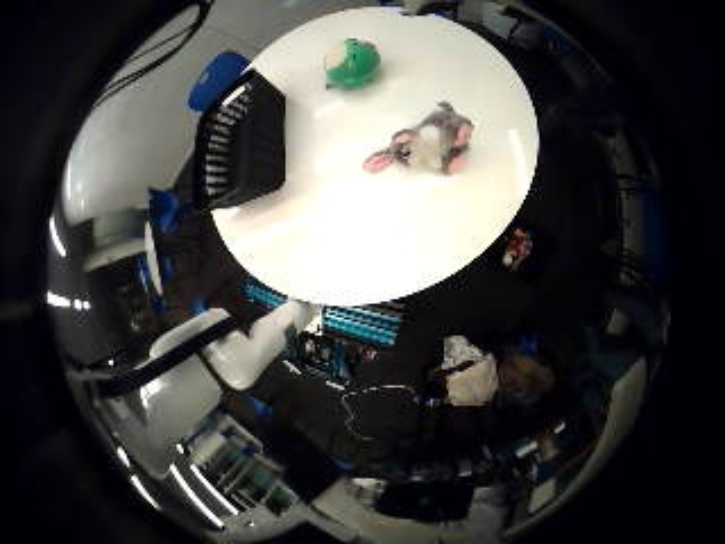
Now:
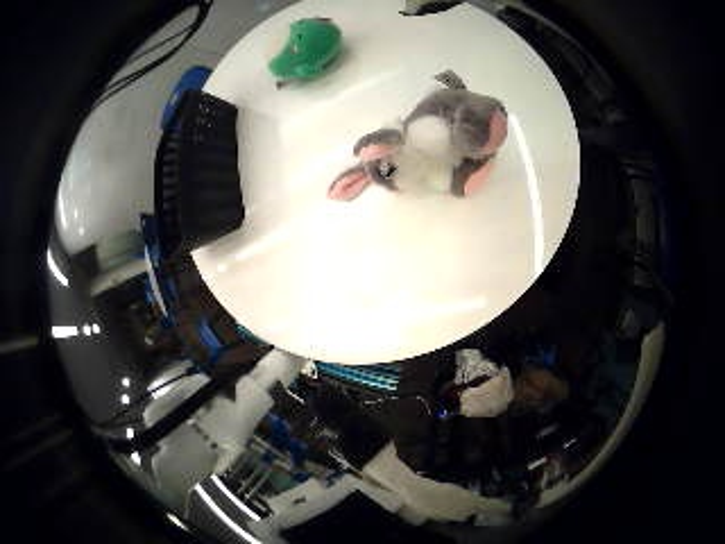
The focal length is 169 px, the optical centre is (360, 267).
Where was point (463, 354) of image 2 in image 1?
[450, 340]
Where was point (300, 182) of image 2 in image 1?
[339, 157]
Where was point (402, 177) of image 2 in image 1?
[413, 158]
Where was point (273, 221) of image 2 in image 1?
[311, 183]
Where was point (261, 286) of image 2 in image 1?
[289, 238]
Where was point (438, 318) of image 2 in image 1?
[432, 258]
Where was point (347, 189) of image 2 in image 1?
[376, 164]
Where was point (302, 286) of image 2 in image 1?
[329, 235]
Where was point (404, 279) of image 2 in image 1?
[409, 227]
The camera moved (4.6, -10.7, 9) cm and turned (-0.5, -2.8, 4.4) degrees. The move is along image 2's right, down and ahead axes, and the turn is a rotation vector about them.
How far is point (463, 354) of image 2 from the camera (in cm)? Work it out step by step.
In image 1: (450, 340)
Lens distortion: too large to triangulate
Depth ≈ 85.3 cm
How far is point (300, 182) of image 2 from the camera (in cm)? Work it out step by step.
In image 1: (339, 157)
Lens distortion: too large to triangulate
Depth ≈ 24.1 cm
